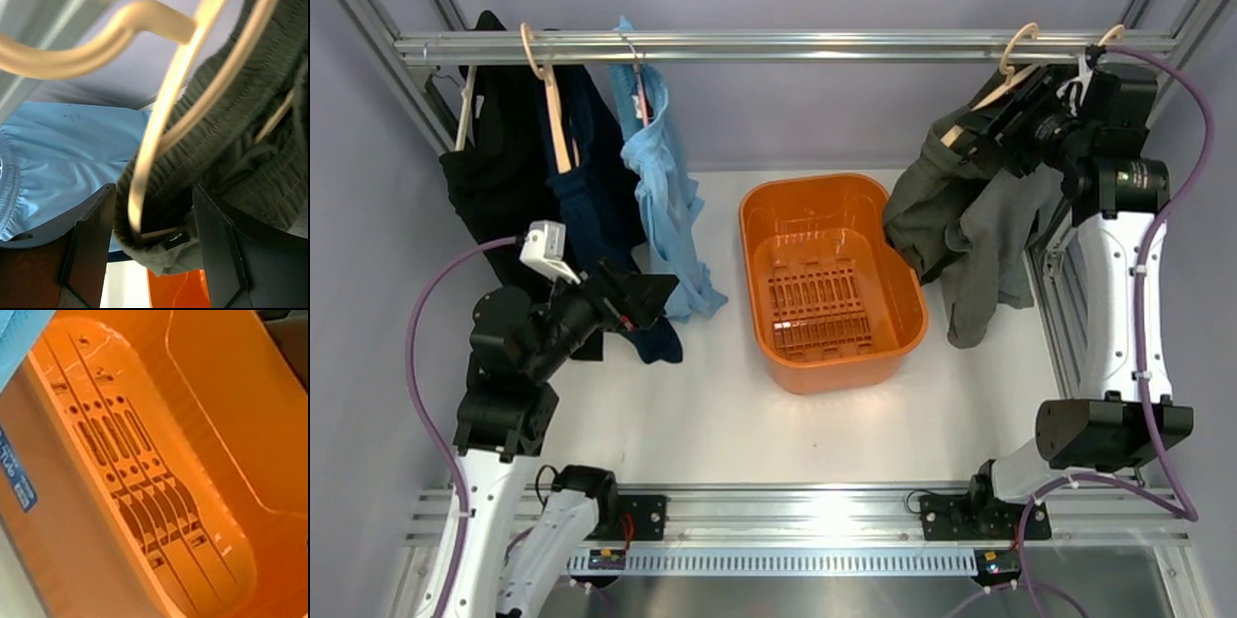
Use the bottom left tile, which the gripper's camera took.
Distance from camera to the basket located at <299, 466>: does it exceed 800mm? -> Nope.
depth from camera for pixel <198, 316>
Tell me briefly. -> From the lens, pixel <198, 316> is about 602mm away.
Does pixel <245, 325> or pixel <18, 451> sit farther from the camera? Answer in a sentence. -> Comparing pixel <245, 325> with pixel <18, 451>, the object at greater depth is pixel <245, 325>.
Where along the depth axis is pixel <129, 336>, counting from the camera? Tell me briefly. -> The photo places pixel <129, 336> at a depth of 656mm.
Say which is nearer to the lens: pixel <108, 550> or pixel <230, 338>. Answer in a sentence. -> Checking pixel <108, 550> against pixel <230, 338>, the one with less depth is pixel <108, 550>.
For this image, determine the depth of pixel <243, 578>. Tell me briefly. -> The range from the camera to pixel <243, 578> is 591mm.
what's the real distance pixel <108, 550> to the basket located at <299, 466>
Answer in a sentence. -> The distance from pixel <108, 550> to the basket located at <299, 466> is 260mm.
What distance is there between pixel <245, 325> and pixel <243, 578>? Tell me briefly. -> The real-world distance between pixel <245, 325> and pixel <243, 578> is approximately 247mm.
